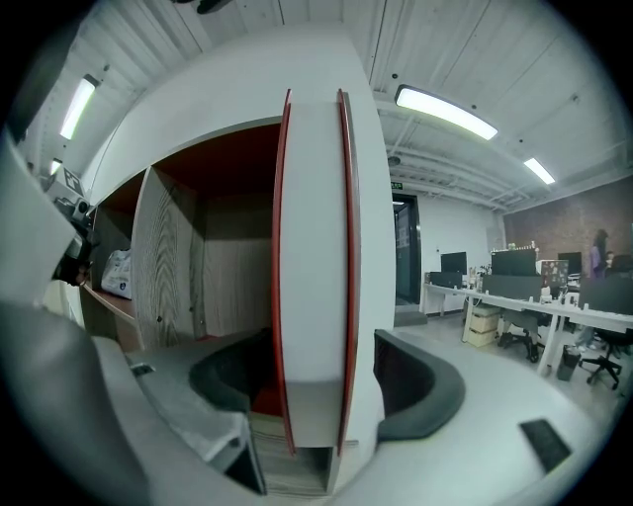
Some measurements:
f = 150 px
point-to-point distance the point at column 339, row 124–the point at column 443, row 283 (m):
3.01
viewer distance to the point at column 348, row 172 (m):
0.06
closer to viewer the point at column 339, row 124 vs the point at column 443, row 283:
point at column 339, row 124
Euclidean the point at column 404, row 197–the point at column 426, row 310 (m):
2.43
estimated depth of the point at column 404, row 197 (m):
2.78
